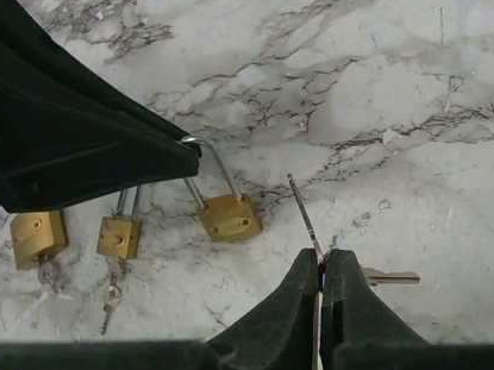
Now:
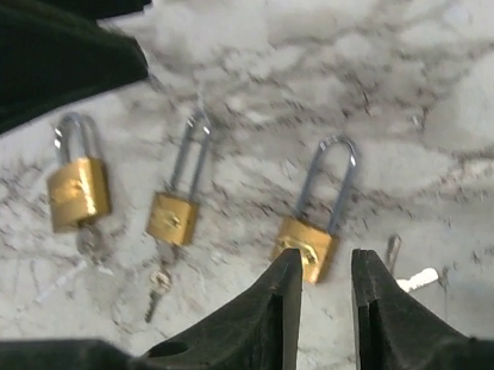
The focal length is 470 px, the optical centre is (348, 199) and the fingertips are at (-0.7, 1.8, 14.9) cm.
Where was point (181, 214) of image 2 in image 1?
[125, 231]
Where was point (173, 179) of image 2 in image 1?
[118, 205]
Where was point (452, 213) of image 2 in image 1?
[335, 192]
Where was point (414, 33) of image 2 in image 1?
[295, 59]
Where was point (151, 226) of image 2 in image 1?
[101, 246]
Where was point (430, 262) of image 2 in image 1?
[322, 233]
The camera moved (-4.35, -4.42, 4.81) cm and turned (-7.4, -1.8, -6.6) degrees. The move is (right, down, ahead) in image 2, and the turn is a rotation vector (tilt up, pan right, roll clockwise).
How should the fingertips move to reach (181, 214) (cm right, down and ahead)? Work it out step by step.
In image 1: (125, 231)
Lens distortion: small
With the camera's turn undone = (125, 231) rotated by (7.4, 1.8, 6.6) degrees = (143, 146)
Disparity in y = 146 - 214 = -68 px
Pixels from centre = 146 - 199 = -53 px
Depth = (focal length × move down - pixels from centre × move ahead) / disparity = (470 × (-4.42) - (-53) × 4.81) / (-68) = (-2077.4 - (-254.93)) / (-68) = -1822.47 / (-68) = 26.8 cm
Right of the camera = (x - centre x) × depth / focal length = (181 - 348) × 26.8 / 470 = -9.5 cm
Down from the camera = (y - centre y) × depth / focal length = (214 - 199) × 26.8 / 470 = 0.9 cm
From the fingertips = (right, down, depth) - fingertips = (-9.5, 0.9, 26.8) - (-0.7, 1.8, 14.9) = (-8.8, -0.9, 11.9) cm
If I closed now, would that point be between the fingertips? no
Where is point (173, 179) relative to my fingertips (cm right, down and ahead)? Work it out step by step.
In image 1: (118, 205)
Lens distortion: small
With the camera's turn undone = (118, 205) rotated by (7.4, 1.8, 6.6) degrees = (138, 119)
Disparity in y = 119 - 179 = -60 px
Pixels from centre = 119 - 199 = -80 px
Depth = (focal length × move down - pixels from centre × move ahead) / disparity = (470 × (-4.42) - (-80) × 4.81) / (-60) = (-2077.4 - (-384.8)) / (-60) = -1692.6 / (-60) = 28.2 cm
Right of the camera = (x - centre x) × depth / focal length = (173 - 348) × 28.2 / 470 = -10.5 cm
Down from the camera = (y - centre y) × depth / focal length = (179 - 199) × 28.2 / 470 = -1.2 cm
From the fingertips = (right, down, depth) - fingertips = (-10.5, -1.2, 28.2) - (-0.7, 1.8, 14.9) = (-9.8, -3.0, 13.3) cm
If I closed now, would that point be between the fingertips? no
